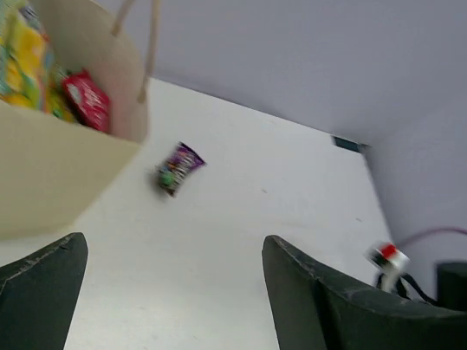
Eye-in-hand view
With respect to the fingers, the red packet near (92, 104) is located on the left.
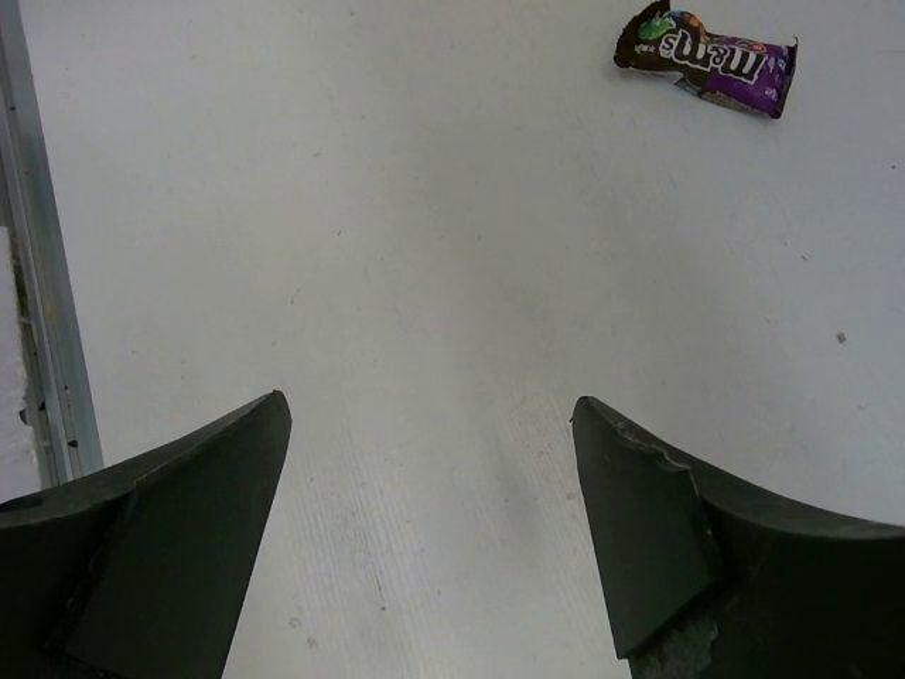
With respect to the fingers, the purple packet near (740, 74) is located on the right.
